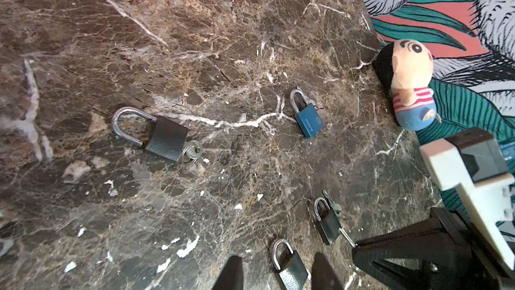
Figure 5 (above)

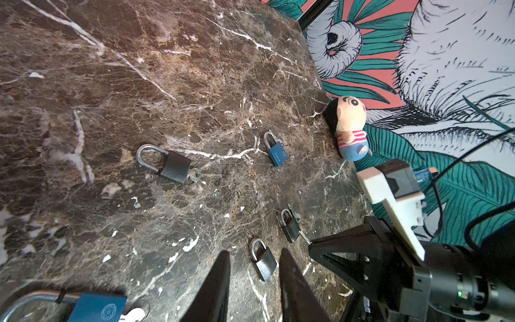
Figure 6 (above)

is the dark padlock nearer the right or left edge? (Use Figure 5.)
left
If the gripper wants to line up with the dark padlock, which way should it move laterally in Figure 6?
left
